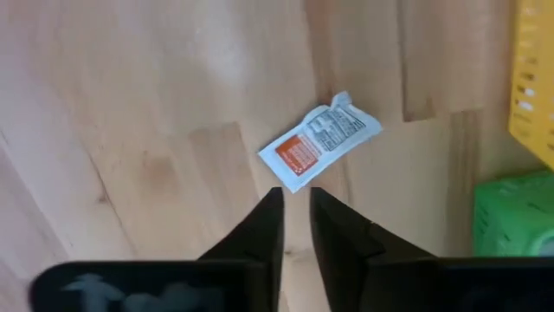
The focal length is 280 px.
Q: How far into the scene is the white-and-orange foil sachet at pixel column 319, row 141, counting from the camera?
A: 15.6 centimeters
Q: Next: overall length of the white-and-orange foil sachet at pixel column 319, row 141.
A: 5.9 centimeters
